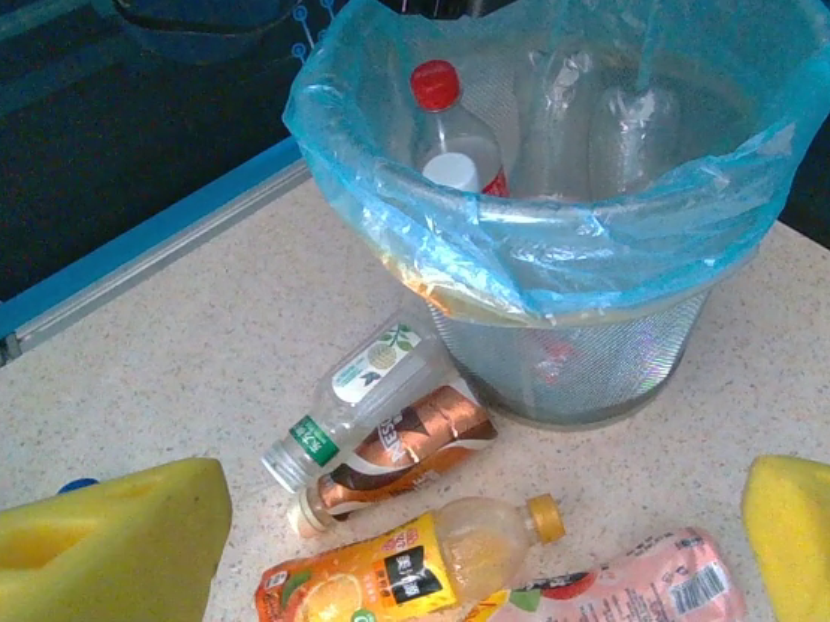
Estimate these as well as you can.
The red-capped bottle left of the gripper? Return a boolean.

True

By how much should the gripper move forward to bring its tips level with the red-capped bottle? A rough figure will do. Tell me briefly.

Approximately 316 mm.

